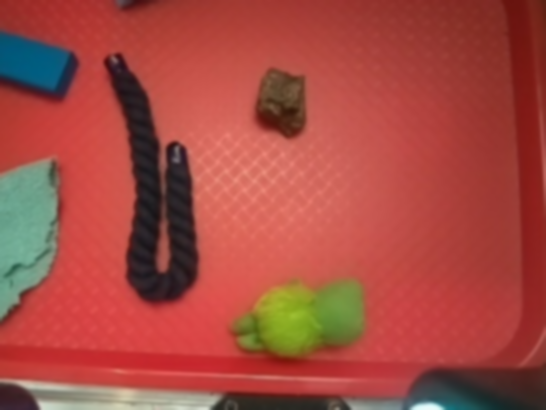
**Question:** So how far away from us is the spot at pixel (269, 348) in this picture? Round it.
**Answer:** Somewhere near 29 cm.

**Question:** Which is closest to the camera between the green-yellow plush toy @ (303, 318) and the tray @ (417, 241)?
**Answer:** I'd say the green-yellow plush toy.

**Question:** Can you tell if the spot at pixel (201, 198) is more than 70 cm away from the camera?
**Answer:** No.

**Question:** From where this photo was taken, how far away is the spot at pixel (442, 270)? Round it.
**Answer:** That's 33 cm.

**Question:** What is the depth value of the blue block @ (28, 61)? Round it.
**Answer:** 32 cm or so.

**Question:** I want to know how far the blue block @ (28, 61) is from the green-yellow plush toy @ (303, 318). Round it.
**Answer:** They're about 26 cm apart.

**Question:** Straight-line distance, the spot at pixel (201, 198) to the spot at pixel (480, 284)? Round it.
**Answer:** Best guess: 20 cm.

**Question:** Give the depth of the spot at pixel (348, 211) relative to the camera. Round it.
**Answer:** Depth: 33 cm.

